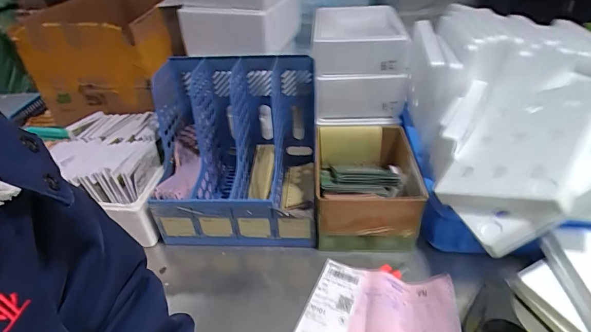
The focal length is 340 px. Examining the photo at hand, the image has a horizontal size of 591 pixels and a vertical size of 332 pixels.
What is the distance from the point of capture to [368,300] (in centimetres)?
58.8

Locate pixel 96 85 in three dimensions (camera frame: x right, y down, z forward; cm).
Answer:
(-46.3, -18.8, 79.9)

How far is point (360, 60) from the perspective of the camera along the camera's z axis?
872 mm

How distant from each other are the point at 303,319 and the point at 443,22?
83.1cm

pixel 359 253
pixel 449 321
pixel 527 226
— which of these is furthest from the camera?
pixel 359 253

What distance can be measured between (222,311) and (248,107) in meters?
0.446

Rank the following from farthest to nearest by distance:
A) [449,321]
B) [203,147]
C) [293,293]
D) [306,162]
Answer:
[306,162] → [203,147] → [293,293] → [449,321]

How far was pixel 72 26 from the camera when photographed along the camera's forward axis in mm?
721

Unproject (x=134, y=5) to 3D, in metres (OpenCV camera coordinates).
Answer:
(-0.495, -0.492, 1.057)

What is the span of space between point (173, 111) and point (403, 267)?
1.905 ft

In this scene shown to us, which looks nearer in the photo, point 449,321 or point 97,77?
point 449,321

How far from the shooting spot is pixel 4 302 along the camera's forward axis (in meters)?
0.164

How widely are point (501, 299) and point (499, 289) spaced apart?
15 millimetres

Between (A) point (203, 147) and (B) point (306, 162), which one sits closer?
(A) point (203, 147)

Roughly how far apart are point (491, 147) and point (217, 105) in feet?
1.914

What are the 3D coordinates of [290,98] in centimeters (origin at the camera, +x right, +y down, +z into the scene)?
(-1.1, -15.5, 78.7)

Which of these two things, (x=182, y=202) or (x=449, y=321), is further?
(x=182, y=202)

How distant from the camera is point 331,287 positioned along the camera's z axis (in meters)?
0.615

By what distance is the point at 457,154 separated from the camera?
0.659m

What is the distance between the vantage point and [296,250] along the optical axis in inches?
27.84

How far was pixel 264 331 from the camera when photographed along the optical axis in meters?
0.574

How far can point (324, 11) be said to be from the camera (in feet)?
3.666

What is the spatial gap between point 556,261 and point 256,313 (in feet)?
1.701
